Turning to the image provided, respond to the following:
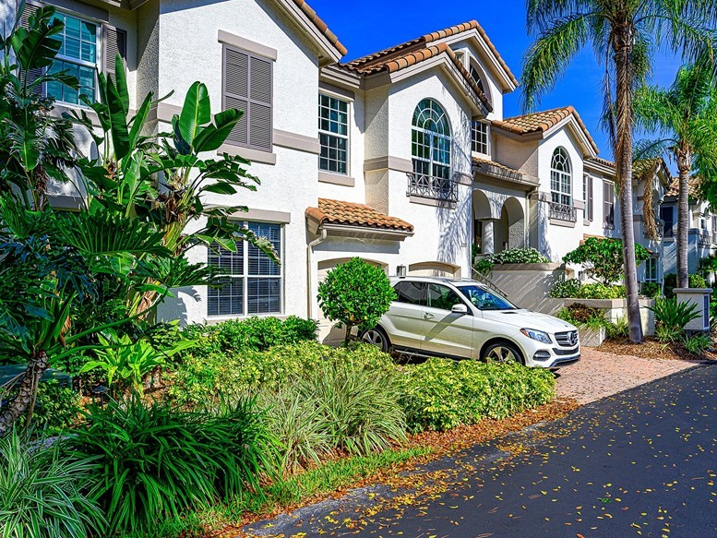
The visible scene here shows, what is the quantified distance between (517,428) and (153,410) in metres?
5.22

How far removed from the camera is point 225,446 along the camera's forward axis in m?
5.50

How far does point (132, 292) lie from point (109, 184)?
1.77 metres

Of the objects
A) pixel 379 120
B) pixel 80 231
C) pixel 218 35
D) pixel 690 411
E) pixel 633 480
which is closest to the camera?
pixel 80 231

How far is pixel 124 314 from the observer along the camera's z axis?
309 inches

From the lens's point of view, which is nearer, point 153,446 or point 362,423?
point 153,446

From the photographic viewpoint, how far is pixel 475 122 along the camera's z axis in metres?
20.9

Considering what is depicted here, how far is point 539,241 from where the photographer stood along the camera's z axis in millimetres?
21544

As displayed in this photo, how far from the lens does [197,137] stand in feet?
29.1

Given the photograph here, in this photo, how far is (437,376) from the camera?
8.63m

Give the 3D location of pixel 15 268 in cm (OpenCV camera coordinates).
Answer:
(-286, -1, 467)

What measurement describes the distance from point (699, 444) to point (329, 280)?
7058 millimetres

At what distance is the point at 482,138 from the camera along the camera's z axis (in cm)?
2118

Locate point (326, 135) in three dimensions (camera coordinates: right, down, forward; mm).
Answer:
(-869, -3574, 15088)

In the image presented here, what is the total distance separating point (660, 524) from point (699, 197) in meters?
28.8

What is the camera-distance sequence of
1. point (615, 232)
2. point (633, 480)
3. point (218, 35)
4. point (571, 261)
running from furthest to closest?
point (615, 232), point (571, 261), point (218, 35), point (633, 480)

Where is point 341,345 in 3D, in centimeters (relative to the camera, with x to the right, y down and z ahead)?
(-37, 167, 1239)

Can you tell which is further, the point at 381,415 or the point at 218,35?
the point at 218,35

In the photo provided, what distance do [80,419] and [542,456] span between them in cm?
560

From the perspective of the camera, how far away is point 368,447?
684 centimetres

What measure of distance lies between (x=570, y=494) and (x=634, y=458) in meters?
1.73

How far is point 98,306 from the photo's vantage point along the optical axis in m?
7.44

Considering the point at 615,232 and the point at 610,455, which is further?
the point at 615,232
